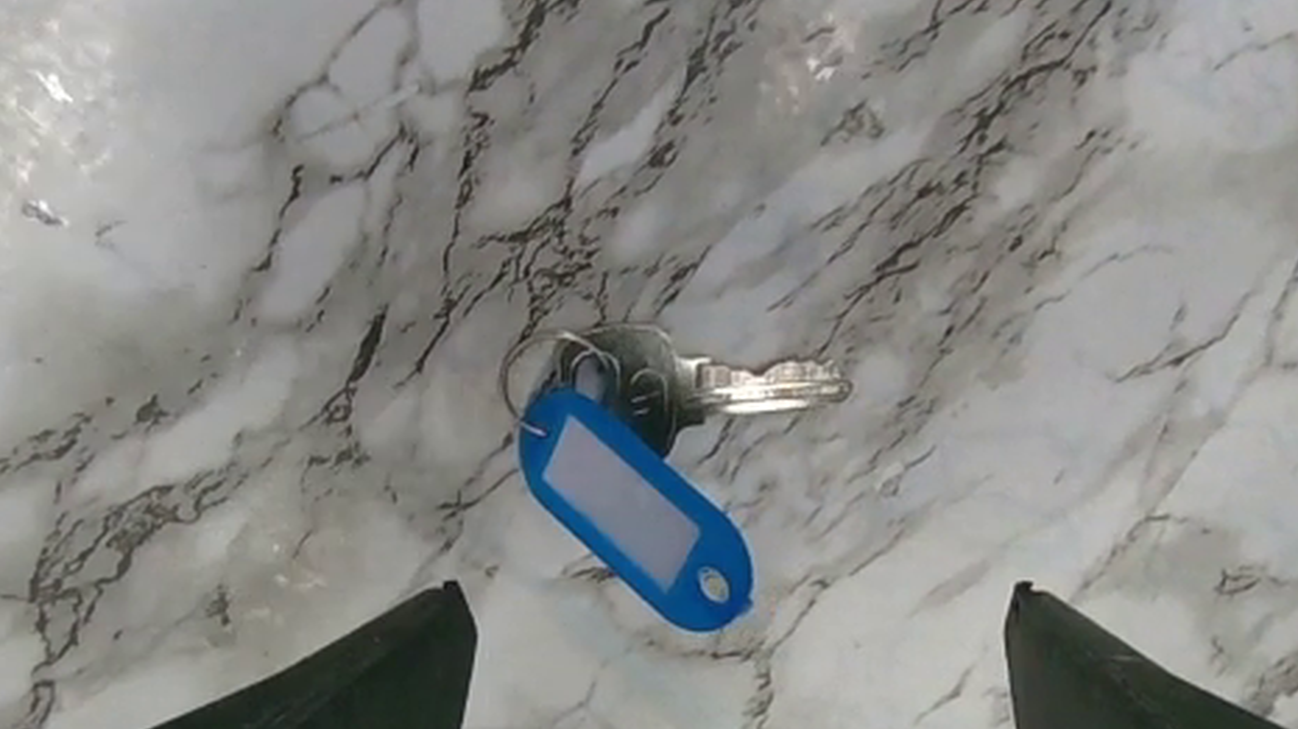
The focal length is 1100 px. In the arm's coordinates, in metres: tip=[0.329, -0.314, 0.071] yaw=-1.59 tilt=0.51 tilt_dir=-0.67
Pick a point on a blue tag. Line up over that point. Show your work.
Blue tag: at (618, 495)
Going straight down, the gripper lands at: (693, 536)
Gap right in the picture ≈ -0.009 m
Gap up in the picture ≈ 0.004 m
Picture right, in the arm's axes = (cos(yaw), sin(yaw)) = (cos(-1.59), sin(-1.59)) = (-0.019, -1.000)
Picture up, in the arm's axes = (-sin(yaw), cos(yaw)) = (1.000, -0.019)
Move = gap right * picture right + gap up * picture up = -0.009 * (-0.019, -1.000) + 0.004 * (1.000, -0.019) = (0.004, 0.009) m
Goal = tip + move = (0.329, -0.314) + (0.004, 0.009) = (0.333, -0.305) m
Length of the move = sqrt(0.004^2 + 0.009^2) = 0.010 m
Lined up before moving (within 0.02 m)? 0.010 < 0.02, so yes
